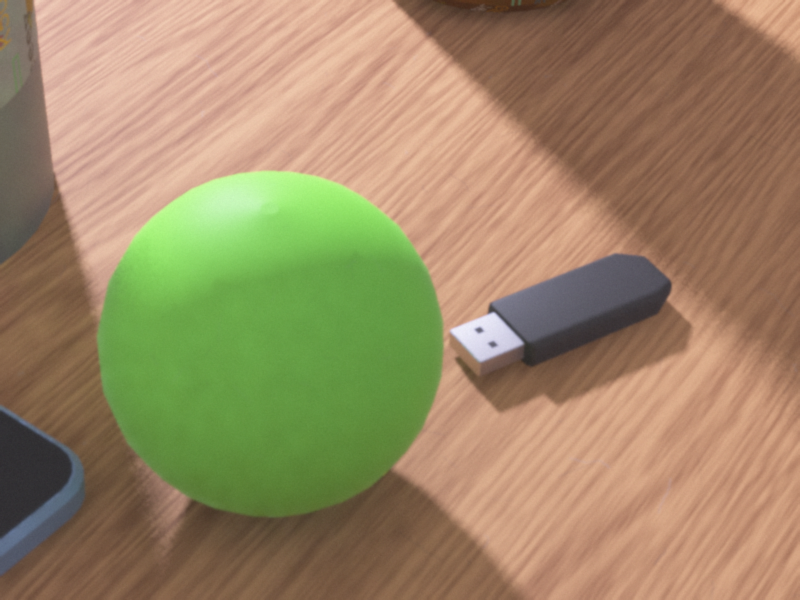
In this photo, of the point at (288, 353) and the plug at (563, 313), the one closer to the camera is the point at (288, 353).
The estimated depth of the ball at (271, 344) from the camera is twelve inches.
The point at (714, 478) has a depth from the camera of fifteen inches.
From the point at (112, 427) to the plug at (563, 313) it is four inches.
